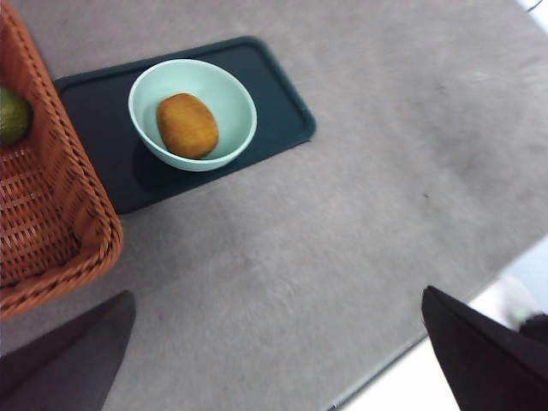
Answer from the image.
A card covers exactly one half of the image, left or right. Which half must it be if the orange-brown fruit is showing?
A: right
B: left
A
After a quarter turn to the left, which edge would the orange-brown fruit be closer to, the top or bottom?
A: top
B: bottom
B
